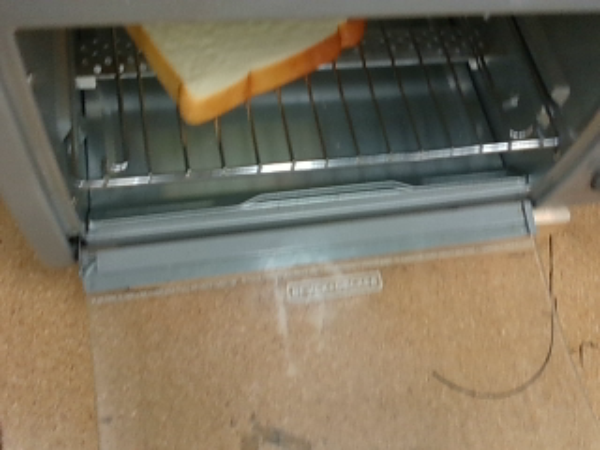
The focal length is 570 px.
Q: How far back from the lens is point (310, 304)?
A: It's roughly 40.5 centimeters from the lens.
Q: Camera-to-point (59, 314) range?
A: 37.5 centimeters from the camera.
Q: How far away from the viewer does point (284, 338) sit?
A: Somewhere near 39.3 centimeters.
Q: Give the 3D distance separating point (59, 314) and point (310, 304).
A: Close to 16.6 centimeters.
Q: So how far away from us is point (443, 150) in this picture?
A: Somewhere near 31.6 centimeters.
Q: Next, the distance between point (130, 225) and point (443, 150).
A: It's about 17.7 centimeters.
